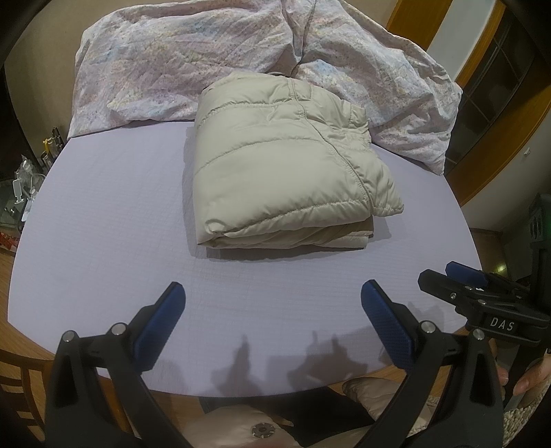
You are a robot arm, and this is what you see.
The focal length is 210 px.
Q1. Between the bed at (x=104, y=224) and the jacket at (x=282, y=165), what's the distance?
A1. 28.0 cm.

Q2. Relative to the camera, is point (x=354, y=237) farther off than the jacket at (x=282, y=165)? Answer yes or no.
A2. Yes.

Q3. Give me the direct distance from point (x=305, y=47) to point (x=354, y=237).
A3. 43.5 cm.

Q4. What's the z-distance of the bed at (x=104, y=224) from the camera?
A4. 24.9 cm.

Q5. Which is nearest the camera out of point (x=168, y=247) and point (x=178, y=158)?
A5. Point (x=168, y=247).

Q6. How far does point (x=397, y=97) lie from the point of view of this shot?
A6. 39.3 cm.

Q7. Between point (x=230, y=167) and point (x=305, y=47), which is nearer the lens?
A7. Point (x=230, y=167).

